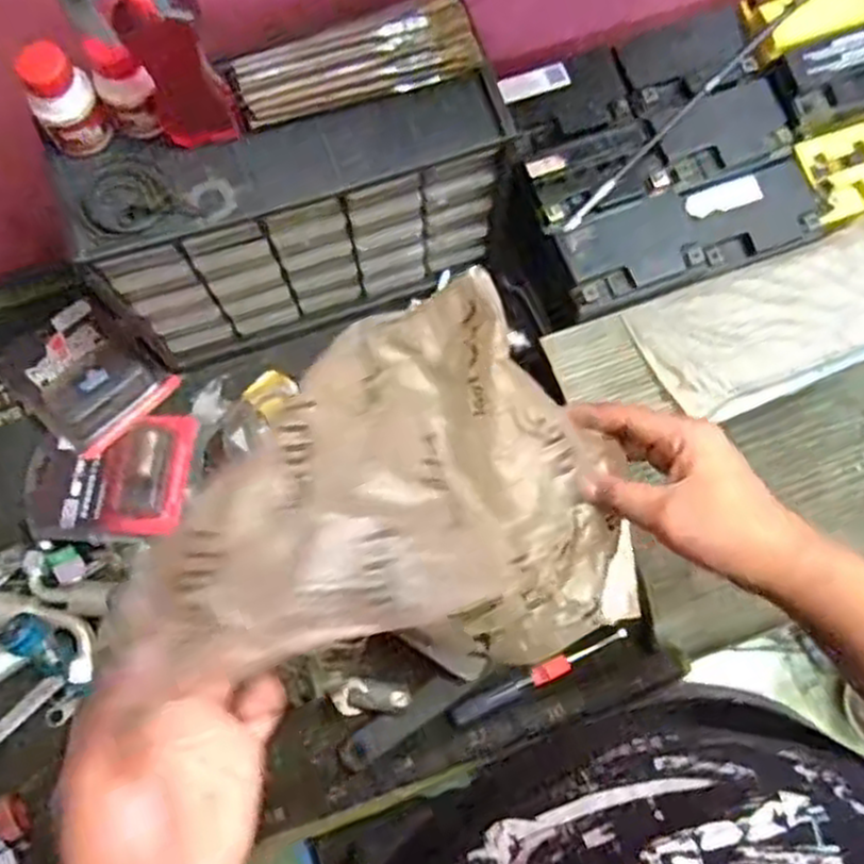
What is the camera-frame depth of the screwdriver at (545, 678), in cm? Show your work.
Edges: (451, 720), (628, 632)
Physical span across the view ≈ 15.7 cm
Apparent span = √((628 − 451)² + (720 − 632)²) = 198 px
Focal length ≈ 820 px
Depth = focal length × physical span / apparent span = 820 × 15.7 / 198 = 65.0 cm
